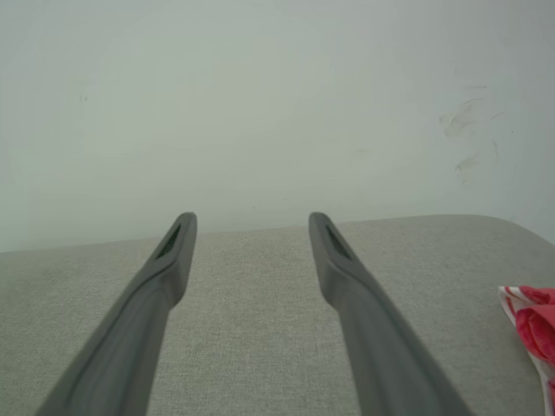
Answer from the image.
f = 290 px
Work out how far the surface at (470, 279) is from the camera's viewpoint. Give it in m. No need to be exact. Roughly 0.32 m from the viewpoint.
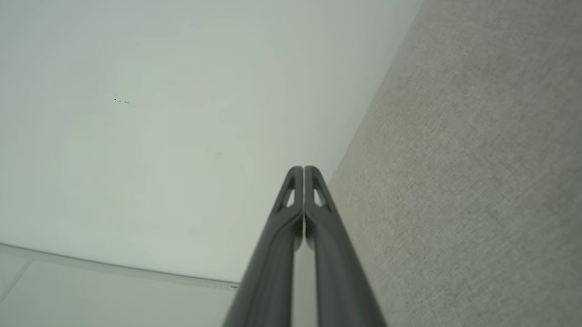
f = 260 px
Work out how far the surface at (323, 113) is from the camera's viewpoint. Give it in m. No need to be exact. Roughly 0.60 m from the viewpoint.
